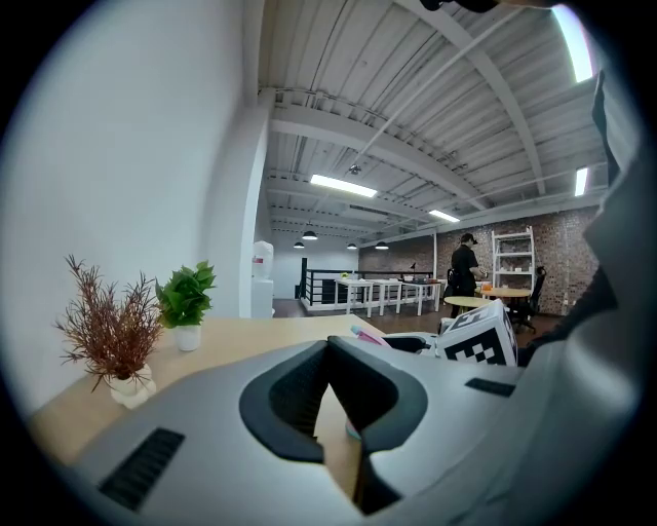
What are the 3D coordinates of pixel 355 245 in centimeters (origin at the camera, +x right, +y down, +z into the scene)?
(85.6, -58.9, 486.1)

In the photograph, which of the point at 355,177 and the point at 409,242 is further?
the point at 409,242

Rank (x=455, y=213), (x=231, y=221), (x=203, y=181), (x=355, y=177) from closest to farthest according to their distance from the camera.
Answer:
(x=203, y=181), (x=231, y=221), (x=355, y=177), (x=455, y=213)

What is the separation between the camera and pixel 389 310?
3.49m

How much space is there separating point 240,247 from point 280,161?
2238mm

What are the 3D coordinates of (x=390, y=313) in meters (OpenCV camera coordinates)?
(1.401, 1.145, 3.286)

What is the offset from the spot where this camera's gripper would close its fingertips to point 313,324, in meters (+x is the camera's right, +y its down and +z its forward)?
(-0.089, 0.272, 0.685)

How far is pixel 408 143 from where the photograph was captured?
191.8cm

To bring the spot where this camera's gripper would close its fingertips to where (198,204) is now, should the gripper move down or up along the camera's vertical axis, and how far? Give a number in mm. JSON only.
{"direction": "up", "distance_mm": 418}

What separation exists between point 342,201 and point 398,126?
213.5cm

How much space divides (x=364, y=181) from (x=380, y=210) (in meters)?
1.20

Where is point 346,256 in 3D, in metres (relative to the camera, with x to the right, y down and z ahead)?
(0.566, -0.229, 4.924)

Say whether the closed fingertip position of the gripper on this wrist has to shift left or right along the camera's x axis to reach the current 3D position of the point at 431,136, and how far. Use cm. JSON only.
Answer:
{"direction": "right", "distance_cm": 152.5}

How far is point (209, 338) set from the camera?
20.24 inches

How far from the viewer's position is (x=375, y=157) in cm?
234.0

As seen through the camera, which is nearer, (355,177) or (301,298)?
(355,177)

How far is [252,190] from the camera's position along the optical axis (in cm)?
116.0

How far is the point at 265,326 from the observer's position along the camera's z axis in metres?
0.73

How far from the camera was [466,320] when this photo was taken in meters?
0.15

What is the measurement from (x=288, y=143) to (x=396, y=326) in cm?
359.2

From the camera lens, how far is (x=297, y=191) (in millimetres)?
3172

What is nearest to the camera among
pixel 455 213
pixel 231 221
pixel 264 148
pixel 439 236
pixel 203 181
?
pixel 203 181

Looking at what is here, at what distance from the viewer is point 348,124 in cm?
157.6

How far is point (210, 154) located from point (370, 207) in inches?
144.40

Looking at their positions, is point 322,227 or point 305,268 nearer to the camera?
point 305,268

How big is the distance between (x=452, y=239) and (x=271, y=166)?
210.80 inches

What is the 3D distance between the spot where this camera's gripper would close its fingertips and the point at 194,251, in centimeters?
109.5
